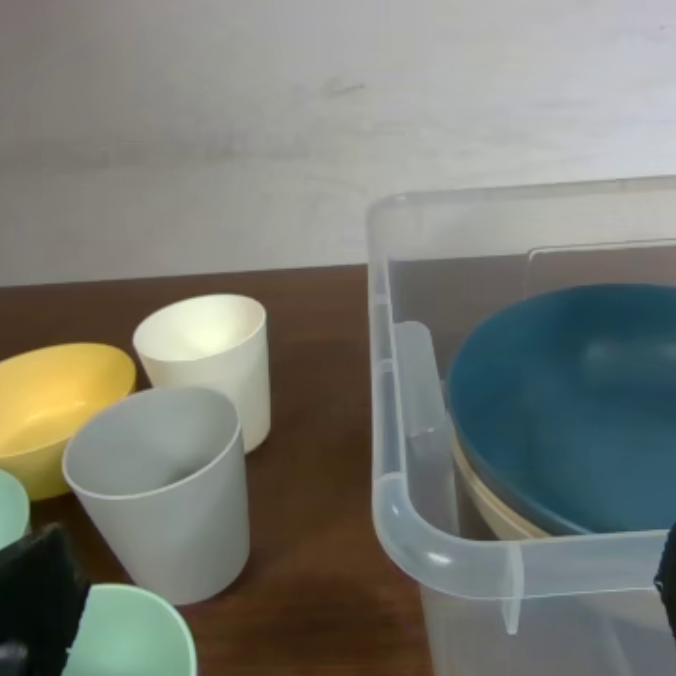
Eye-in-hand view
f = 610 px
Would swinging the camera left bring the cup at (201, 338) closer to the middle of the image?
yes

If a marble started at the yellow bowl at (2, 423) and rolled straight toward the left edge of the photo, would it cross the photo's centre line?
no

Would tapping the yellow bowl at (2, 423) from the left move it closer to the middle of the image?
yes

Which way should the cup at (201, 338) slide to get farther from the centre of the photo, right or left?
left

